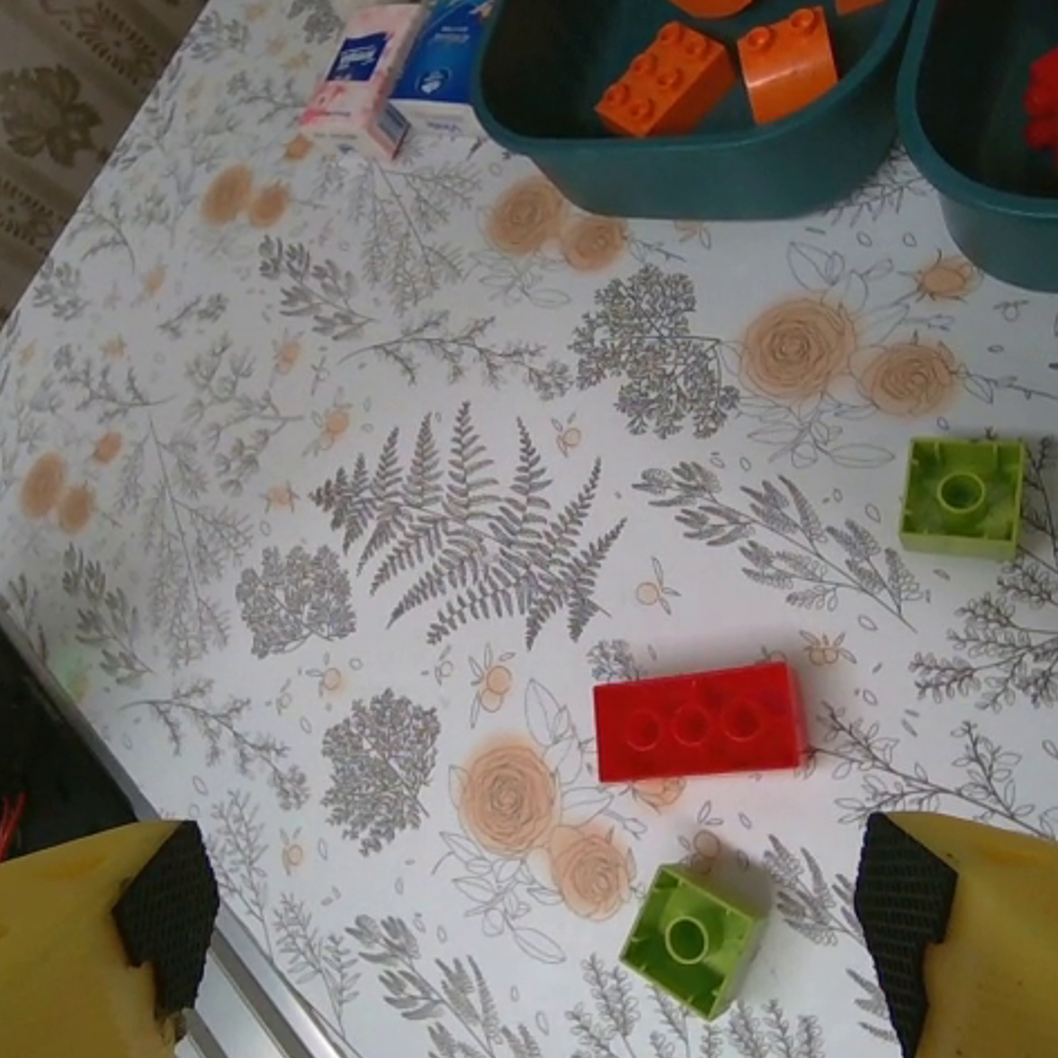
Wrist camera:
> Going from the bottom of the image toward the top, which do you get to later: the long red lego @ (722, 720) or the green lego @ (691, 940)?
1. the long red lego 2. the green lego
1
> Which vertical line of a 3x3 composition grid lies farther from the long red lego @ (722, 720): left or right?
1. right 2. left
2
> To retreat from the long red lego @ (722, 720), should a gripper at the image's centre head right or left in the picture?
1. left 2. right
1
